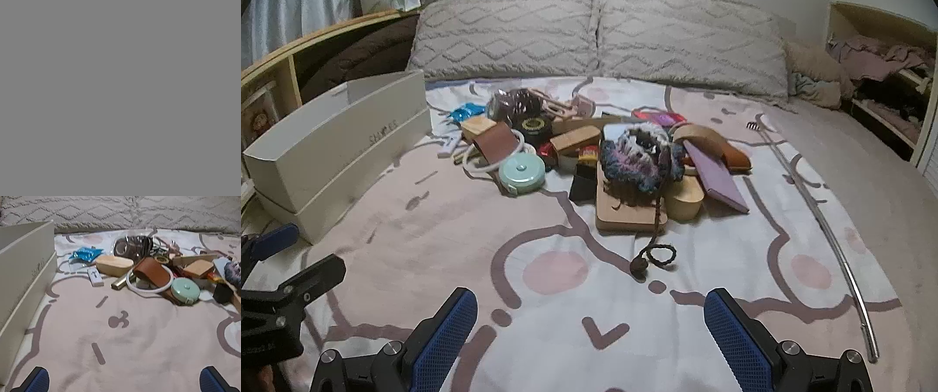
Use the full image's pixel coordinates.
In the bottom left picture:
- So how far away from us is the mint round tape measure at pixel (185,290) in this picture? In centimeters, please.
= 27.3
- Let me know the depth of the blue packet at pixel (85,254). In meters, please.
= 0.415
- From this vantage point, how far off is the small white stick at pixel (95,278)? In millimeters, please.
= 337
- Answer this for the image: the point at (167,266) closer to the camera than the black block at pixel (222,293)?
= Nope.
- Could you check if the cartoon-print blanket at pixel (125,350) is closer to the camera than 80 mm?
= Nope.
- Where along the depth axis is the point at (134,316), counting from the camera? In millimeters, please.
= 244
